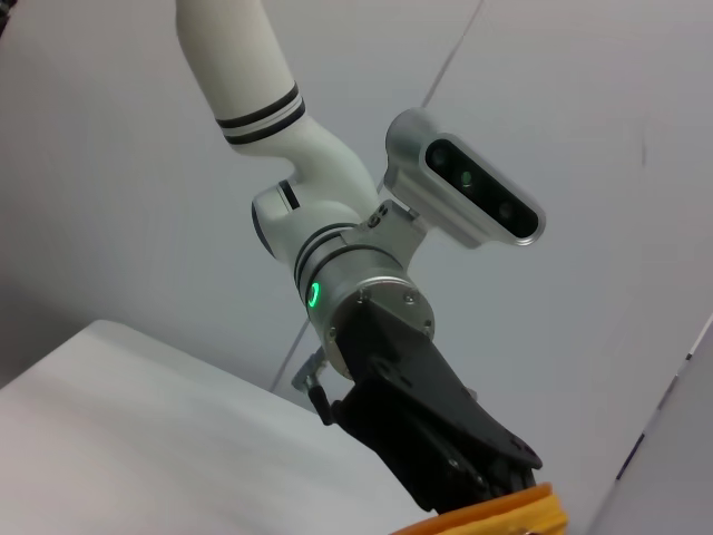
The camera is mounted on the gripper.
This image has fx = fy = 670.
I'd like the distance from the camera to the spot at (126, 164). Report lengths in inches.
Around 27.4 inches.
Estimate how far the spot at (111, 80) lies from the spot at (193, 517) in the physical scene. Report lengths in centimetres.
Around 43.8 centimetres.
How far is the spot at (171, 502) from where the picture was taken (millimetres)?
Around 466 millimetres.
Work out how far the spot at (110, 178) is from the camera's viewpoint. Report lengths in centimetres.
Around 69.7 centimetres.
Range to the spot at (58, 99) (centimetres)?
Around 67.6 centimetres.
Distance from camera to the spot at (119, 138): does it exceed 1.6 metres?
No.
